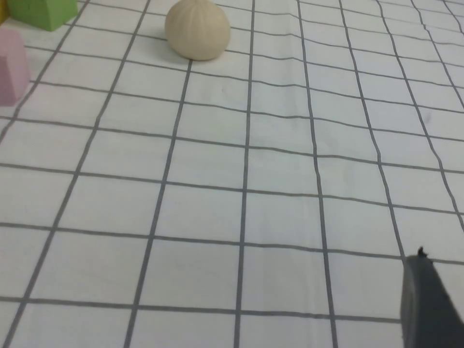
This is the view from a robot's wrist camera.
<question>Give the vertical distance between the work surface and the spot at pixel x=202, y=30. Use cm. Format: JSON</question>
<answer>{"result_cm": 2.8}</answer>
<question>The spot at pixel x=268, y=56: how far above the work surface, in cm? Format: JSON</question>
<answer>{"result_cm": 0.0}</answer>
